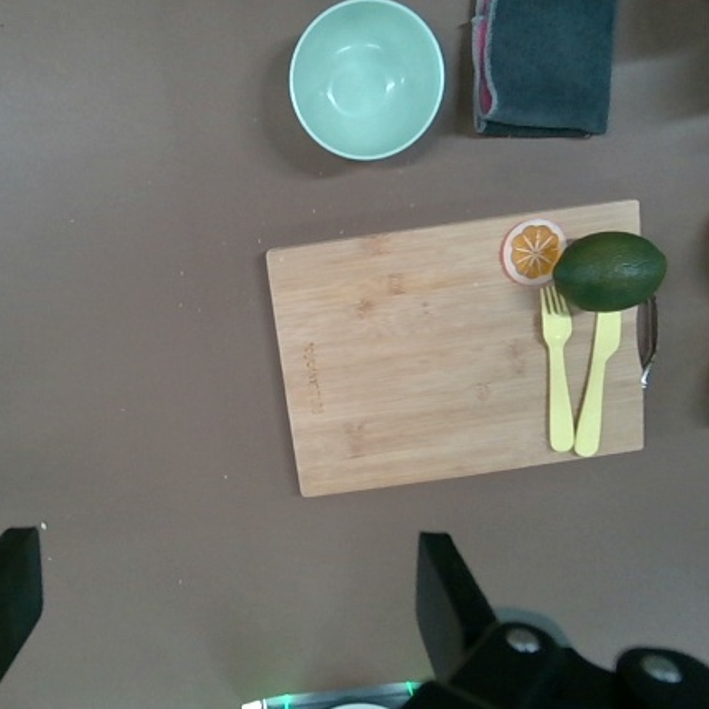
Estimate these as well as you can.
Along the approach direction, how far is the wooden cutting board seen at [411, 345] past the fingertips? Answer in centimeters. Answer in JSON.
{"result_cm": 42.0}
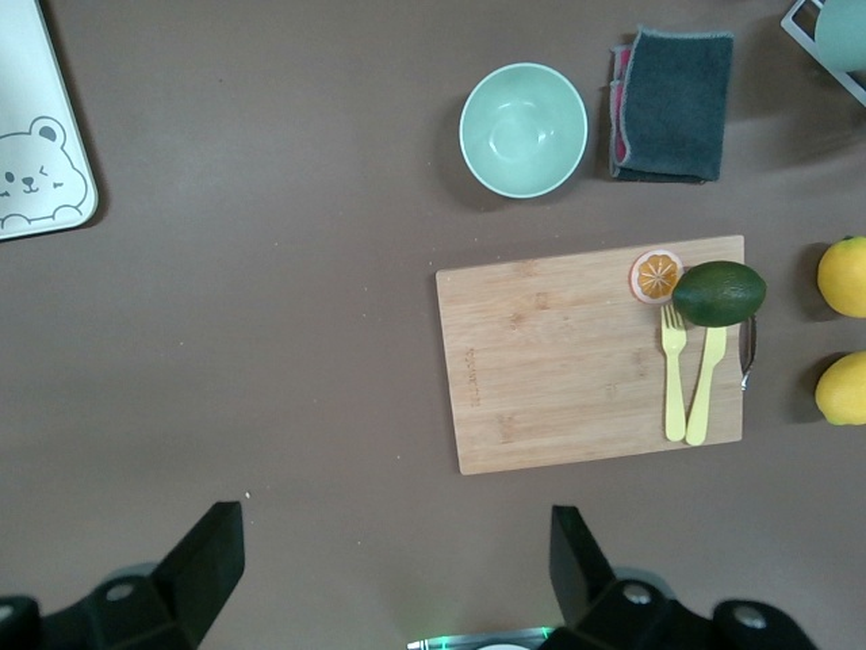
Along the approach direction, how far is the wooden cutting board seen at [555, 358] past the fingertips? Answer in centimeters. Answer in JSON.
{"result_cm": 41.6}
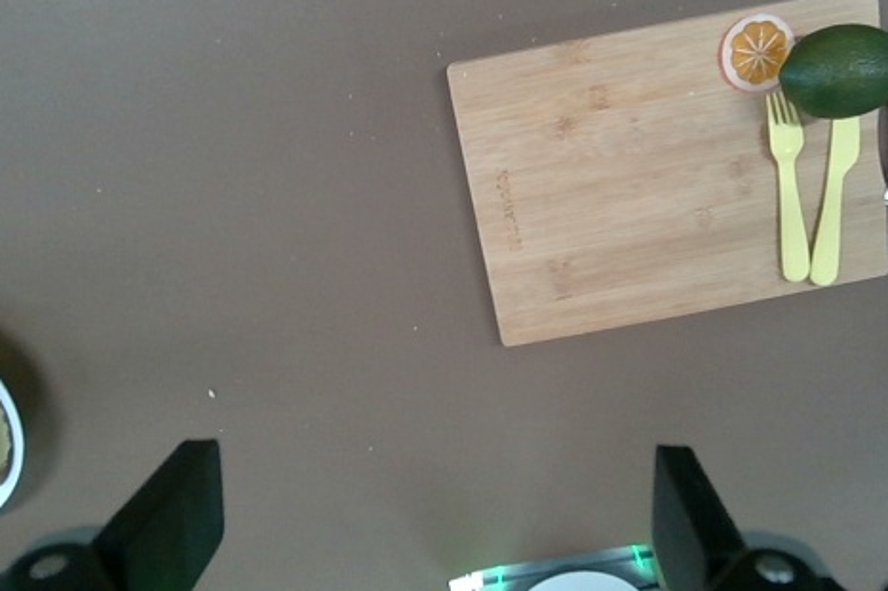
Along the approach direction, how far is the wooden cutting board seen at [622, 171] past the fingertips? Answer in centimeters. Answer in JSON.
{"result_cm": 42.4}
